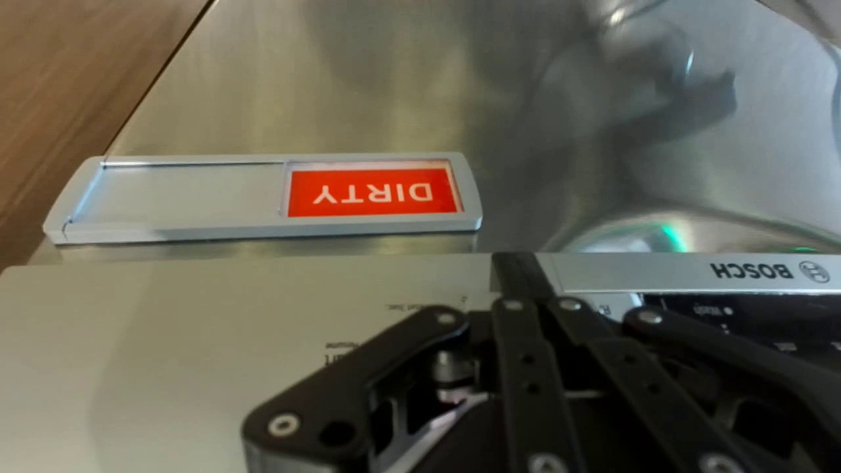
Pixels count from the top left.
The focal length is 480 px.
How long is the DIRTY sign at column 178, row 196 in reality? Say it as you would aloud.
eighteen centimetres
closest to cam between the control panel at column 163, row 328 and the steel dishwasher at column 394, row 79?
the control panel
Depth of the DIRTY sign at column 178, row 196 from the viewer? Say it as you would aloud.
twenty-one centimetres
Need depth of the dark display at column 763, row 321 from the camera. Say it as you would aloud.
eighteen centimetres
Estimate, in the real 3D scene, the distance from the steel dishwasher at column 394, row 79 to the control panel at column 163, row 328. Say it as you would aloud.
twenty-two centimetres
